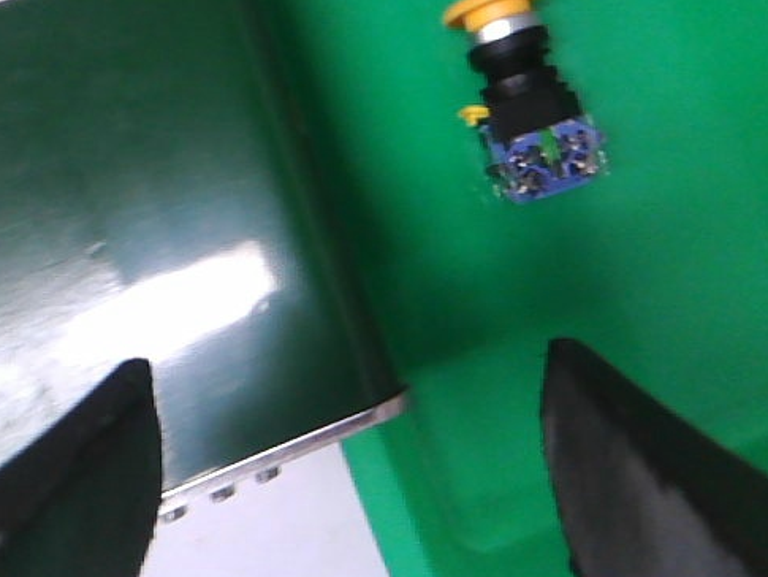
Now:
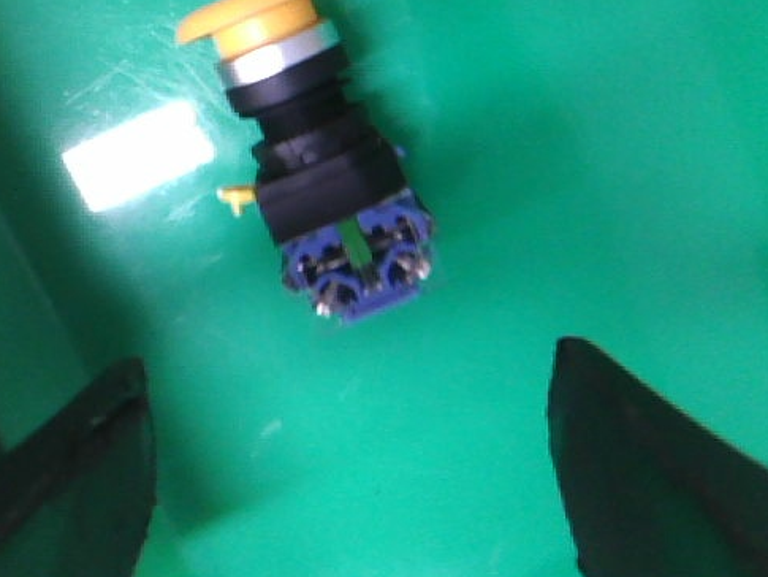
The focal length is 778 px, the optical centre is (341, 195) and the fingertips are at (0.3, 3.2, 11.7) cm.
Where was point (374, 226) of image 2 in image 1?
[562, 135]
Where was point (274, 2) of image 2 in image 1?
out of view
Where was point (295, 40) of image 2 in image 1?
[517, 18]
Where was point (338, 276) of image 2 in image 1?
[536, 167]
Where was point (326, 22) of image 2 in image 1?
[537, 12]
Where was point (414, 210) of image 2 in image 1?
[589, 126]
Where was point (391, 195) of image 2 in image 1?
[575, 117]
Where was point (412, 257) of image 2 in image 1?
[585, 158]
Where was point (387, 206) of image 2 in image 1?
[571, 123]
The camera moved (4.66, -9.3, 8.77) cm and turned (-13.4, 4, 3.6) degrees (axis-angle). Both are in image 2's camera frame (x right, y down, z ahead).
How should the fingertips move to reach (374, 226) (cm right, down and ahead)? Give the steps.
Match in image 1: (562, 135)
Lens distortion: small
With the camera's turn undone = (562, 135) rotated by (13.4, -4, -3.6) degrees = (503, -65)
Shift in y = -65 - 226 = -291 px
Pixels from centre = -65 - 195 = -260 px
Depth = (focal length * move down - pixels from centre * move ahead) / shift = (778 * (-9.3) - (-260) * 8.77) / (-291) = (-7235.4 - (-2280.2)) / (-291) = -4955.2 / (-291) = 17.0 cm
Right of the camera = (x - centre x) * depth / focal length = (374 - 341) * 17.0 / 778 = 0.7 cm
Down from the camera = (y - centre y) * depth / focal length = (226 - 195) * 17.0 / 778 = 0.7 cm
From the fingertips = (right, down, depth) - fingertips = (0.7, 0.7, 17.0) - (0.3, 3.2, 11.7) = (0.4, -2.5, 5.3) cm
Is that point where the fingertips would close? no
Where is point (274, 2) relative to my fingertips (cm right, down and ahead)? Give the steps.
Match in image 1: out of view, so can't triangulate
Estimated depth: about 16.0 cm
Right of the camera = (x - centre x) * depth / focal length = (274 - 341) * 16.0 / 778 = -1.4 cm
Down from the camera = (y - centre y) * depth / focal length = (2 - 195) * 16.0 / 778 = -4.0 cm
From the fingertips = (right, down, depth) - fingertips = (-1.4, -4.0, 16.0) - (0.3, 3.2, 11.7) = (-1.7, -7.2, 4.3) cm
Is that point where the fingertips would close? no
